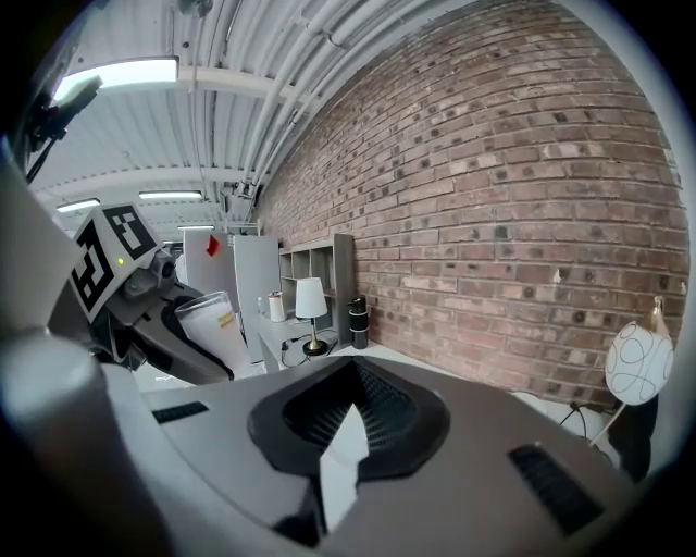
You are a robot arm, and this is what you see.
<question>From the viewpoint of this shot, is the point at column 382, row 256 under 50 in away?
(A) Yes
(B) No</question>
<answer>A</answer>
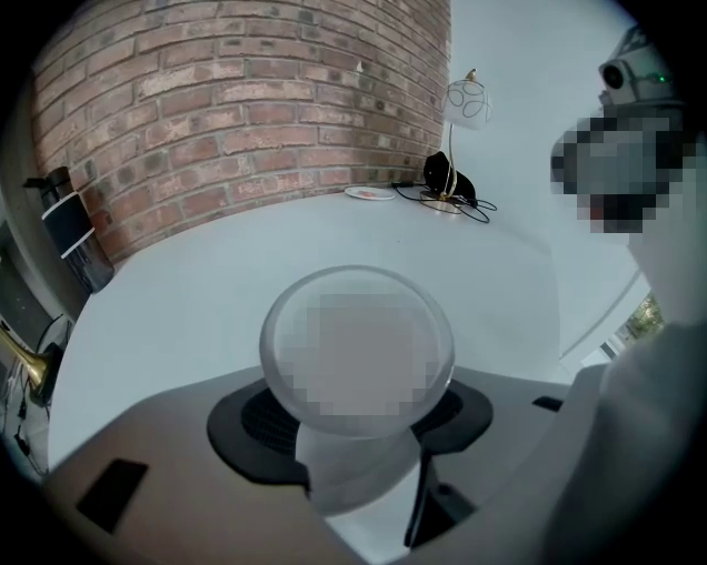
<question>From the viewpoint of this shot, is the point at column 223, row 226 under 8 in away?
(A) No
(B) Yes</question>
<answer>A</answer>
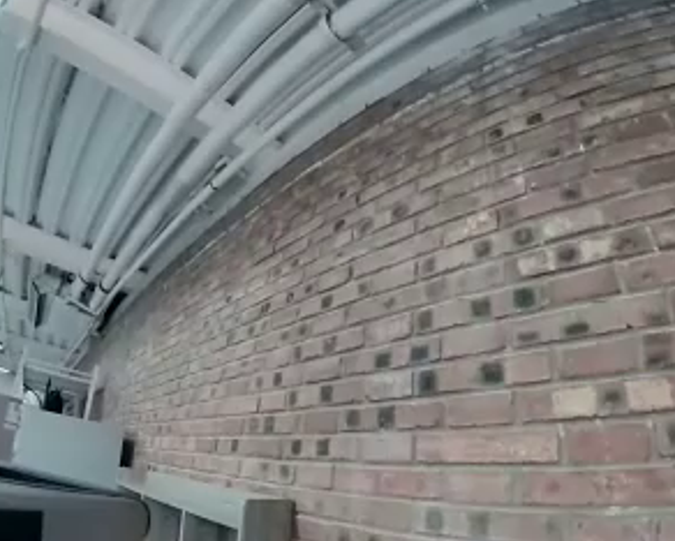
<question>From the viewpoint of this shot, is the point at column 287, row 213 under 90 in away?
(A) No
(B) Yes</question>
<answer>B</answer>
